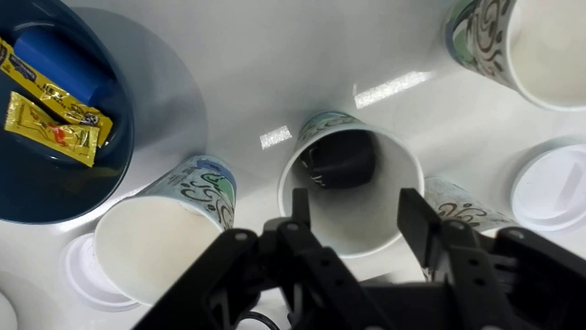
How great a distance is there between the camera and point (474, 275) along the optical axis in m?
0.091

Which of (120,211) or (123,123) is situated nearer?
(120,211)

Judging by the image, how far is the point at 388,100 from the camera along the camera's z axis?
293mm

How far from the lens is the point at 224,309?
97mm

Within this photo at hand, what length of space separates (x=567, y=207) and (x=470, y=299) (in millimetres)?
338

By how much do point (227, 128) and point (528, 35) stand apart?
9.93 inches

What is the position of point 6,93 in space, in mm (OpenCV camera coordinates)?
(-241, -62, 281)

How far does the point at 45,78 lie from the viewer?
267 millimetres

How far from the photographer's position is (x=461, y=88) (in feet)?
0.952

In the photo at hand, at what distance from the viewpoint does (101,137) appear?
288 mm

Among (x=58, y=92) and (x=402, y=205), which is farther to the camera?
(x=58, y=92)

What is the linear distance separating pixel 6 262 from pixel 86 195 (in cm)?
17.0

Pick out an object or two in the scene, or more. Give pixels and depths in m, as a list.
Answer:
- patterned paper cup (352, 224): 0.237 m

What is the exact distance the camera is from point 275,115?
0.296 m

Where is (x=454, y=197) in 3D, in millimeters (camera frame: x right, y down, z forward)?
(127, 25, 268)

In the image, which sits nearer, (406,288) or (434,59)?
(406,288)

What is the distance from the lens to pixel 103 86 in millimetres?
262

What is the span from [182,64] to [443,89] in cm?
22.3
